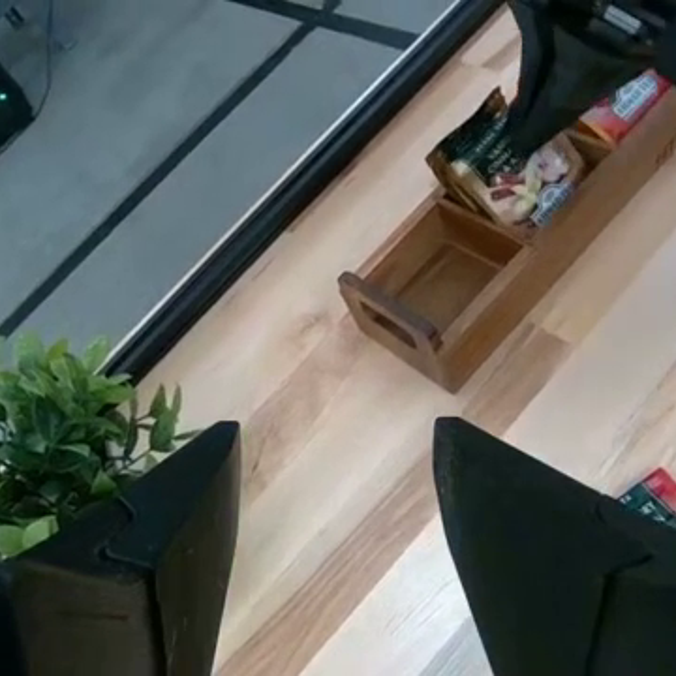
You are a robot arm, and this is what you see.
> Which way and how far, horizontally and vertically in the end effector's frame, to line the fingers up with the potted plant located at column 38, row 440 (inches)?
left 5.1 / down 3.5
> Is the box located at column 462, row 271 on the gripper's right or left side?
right
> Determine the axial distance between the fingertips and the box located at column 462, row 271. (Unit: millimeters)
282
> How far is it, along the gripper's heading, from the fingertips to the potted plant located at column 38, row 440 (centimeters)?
16.2
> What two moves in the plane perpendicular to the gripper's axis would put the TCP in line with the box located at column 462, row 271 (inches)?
right 4.0 / down 1.3
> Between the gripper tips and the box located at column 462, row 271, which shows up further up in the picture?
the box located at column 462, row 271
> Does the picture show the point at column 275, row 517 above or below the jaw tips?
below
